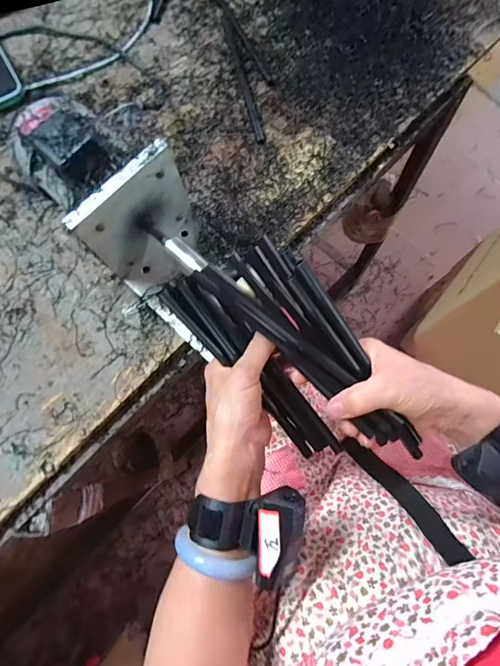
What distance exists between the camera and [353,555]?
1.076ft

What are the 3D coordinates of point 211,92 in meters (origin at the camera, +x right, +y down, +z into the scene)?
(-0.051, -0.319, 0.494)

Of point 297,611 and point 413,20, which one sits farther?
point 413,20

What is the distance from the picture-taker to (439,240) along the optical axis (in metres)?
1.25

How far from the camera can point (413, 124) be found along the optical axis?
18.41 inches

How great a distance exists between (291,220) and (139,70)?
30.8cm

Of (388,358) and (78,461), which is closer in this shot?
(388,358)

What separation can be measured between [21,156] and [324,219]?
32.4 cm

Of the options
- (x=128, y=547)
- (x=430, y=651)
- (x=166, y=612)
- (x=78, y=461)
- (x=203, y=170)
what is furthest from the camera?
(x=128, y=547)

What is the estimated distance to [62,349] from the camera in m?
0.42

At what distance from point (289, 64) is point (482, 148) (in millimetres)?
1197

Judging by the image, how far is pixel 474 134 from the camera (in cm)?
134.8

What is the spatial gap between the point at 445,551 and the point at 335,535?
9.5cm

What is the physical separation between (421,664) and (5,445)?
0.40 metres

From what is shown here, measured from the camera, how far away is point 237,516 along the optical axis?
29.4 centimetres

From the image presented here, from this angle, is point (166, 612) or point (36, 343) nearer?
point (166, 612)

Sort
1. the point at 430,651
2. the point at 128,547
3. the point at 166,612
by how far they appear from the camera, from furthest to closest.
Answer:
1. the point at 128,547
2. the point at 166,612
3. the point at 430,651

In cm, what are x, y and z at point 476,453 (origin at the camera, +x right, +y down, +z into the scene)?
(17.2, 9.1, 28.1)

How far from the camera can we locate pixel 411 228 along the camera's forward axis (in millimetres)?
1243

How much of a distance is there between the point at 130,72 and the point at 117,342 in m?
0.38

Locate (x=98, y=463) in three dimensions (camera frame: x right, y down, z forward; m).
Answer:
(-0.429, 0.371, 1.091)

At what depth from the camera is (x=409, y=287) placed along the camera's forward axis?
1.24m

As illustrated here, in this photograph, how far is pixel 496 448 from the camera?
28.9 centimetres
